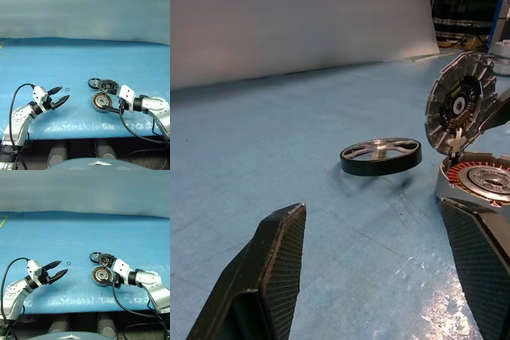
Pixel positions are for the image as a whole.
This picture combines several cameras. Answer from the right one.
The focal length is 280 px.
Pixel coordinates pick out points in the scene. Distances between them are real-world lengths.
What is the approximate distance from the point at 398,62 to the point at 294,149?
695 millimetres

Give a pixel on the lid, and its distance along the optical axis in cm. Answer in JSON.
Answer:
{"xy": [459, 101], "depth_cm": 24.5}

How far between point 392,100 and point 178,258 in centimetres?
45.0

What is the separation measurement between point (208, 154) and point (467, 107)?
0.27 metres

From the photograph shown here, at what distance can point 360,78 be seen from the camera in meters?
0.68

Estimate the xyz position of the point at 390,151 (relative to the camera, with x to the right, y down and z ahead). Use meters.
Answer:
(0.058, -0.020, 0.317)

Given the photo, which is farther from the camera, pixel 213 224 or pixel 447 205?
pixel 213 224

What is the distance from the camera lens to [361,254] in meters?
0.20

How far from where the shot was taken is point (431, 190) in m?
0.27

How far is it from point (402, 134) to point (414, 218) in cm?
18.6

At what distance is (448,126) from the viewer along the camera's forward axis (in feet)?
0.83

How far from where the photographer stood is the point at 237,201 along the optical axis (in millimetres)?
243

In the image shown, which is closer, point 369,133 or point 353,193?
point 353,193

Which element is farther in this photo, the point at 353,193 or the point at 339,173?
the point at 339,173

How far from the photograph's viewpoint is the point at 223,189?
0.847 ft

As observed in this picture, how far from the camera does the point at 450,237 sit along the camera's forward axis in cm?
10.2

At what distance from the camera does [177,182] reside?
0.861 feet

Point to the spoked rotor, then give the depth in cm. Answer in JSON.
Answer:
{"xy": [380, 156], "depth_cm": 28.1}

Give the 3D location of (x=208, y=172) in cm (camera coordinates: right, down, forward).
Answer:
(-13.1, 0.3, 28.1)
